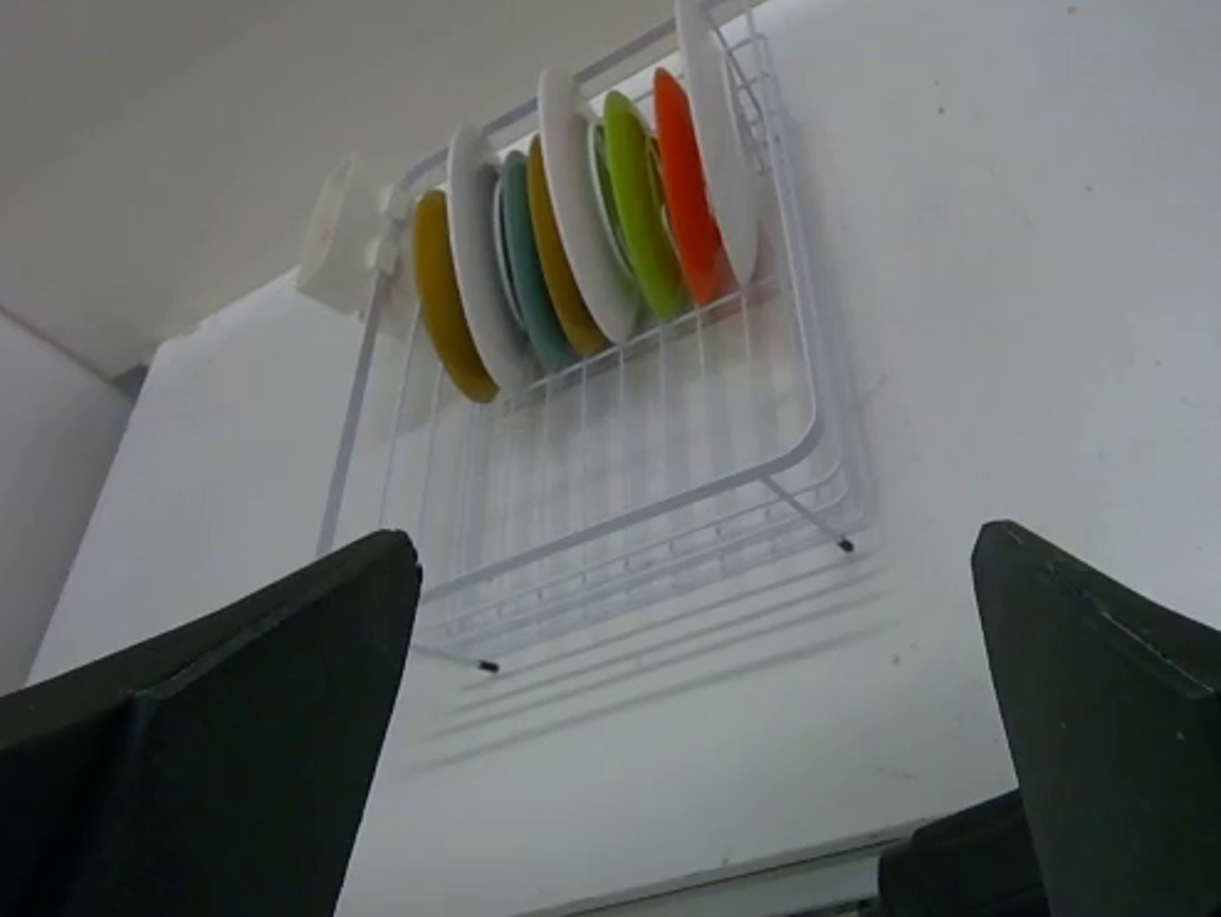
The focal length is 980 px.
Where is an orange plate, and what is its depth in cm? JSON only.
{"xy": [698, 236], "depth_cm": 58.2}
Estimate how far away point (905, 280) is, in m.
0.592
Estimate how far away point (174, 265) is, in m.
1.031
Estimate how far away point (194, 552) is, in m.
0.829
